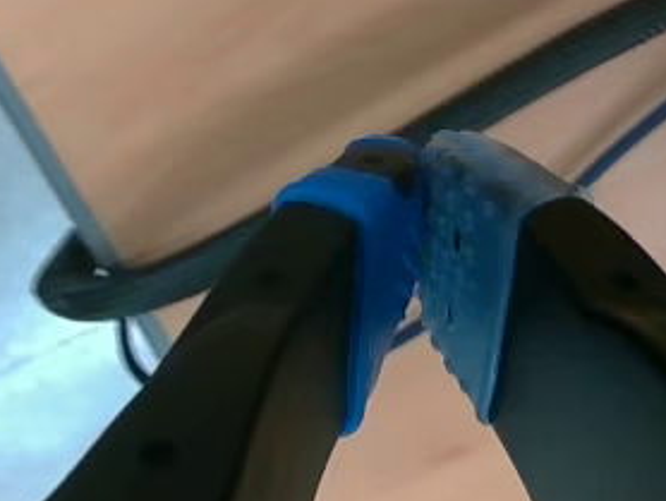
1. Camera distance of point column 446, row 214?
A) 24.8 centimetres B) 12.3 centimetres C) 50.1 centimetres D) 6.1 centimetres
B
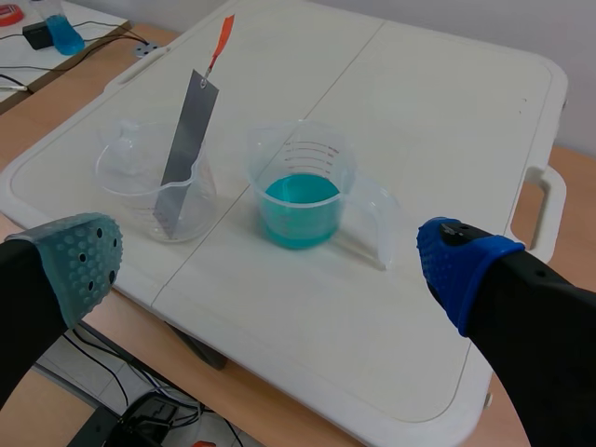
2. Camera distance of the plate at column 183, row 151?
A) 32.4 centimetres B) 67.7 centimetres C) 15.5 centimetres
A
